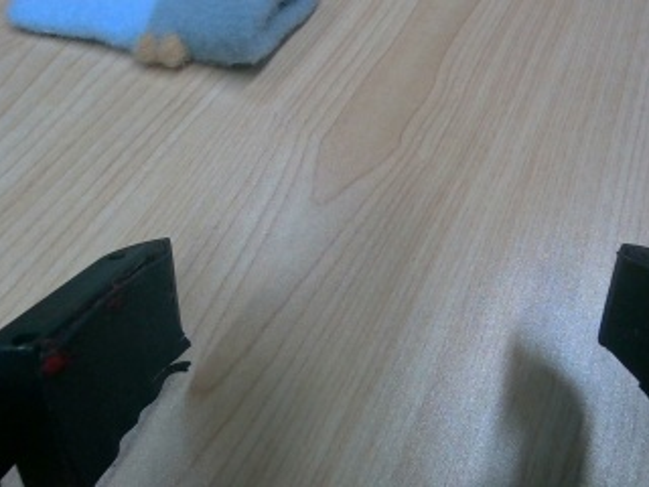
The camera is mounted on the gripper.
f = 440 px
How far does the camera sit from point x=177, y=114? Tell me briefly.
Close to 148 mm.
What is the depth value of point x=313, y=169? Tell me briefly.
Depth: 135 mm.
Looking at this photo, what's the depth of point x=510, y=416? Tell me briefly.
98 mm, roughly.
is point x=232, y=358 closer than 50 mm to the camera
Answer yes or no.
no
Quick one: depth of point x=574, y=224? Tell me briefly.
Close to 122 mm.
What's the distance to point x=220, y=435 from the camera position? Tell me briefly.
Looks like 98 mm.
What's the depth of point x=412, y=167 in this frame? Tell me briefly.
About 134 mm from the camera.
